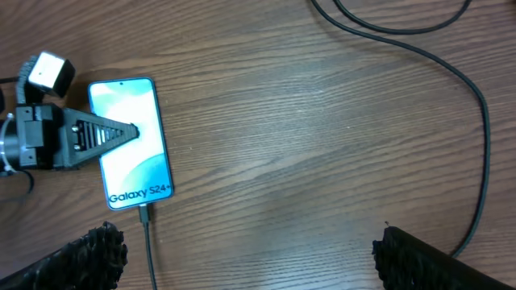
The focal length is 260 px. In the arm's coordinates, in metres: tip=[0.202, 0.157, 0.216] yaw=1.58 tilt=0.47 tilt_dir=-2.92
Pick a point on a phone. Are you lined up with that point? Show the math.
Phone: at (137, 176)
Going straight down, the gripper lands at: (276, 177)
Error right in the picture ~ -0.171 m
Error up in the picture ~ -0.001 m
Picture right, in the arm's axes = (cos(yaw), sin(yaw)) = (cos(1.58), sin(1.58)) = (-0.009, 1.000)
Picture up, in the arm's axes = (-sin(yaw), cos(yaw)) = (-1.000, -0.009)
Move = error right * picture right + error up * picture up = -0.171 * (-0.009, 1.000) + (-0.001) * (-1.000, -0.009) = (0.003, -0.171) m
Target = tip + move = (0.202, 0.157) + (0.003, -0.171) = (0.205, -0.014) m
Length of the move = sqrt(0.003**2 + (-0.171)**2) = 0.171 m
Lined up (within 0.02 m)? 0.171 >= 0.02, so no
